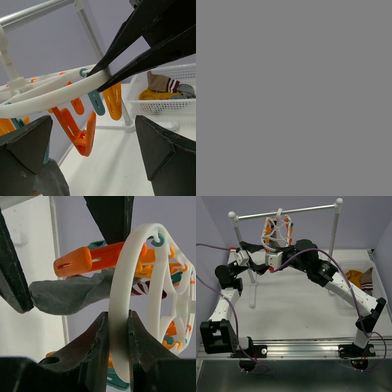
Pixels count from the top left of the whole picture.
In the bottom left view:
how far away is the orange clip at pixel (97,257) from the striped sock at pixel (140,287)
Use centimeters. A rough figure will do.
6 centimeters.
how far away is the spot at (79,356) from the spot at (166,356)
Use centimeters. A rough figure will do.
3 centimeters.
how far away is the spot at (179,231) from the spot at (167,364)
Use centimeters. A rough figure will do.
57 centimeters.
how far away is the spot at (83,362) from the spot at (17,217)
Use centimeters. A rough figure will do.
63 centimeters.
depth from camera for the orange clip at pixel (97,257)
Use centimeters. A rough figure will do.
16 centimeters.
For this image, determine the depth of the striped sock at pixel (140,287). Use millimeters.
197 millimeters.
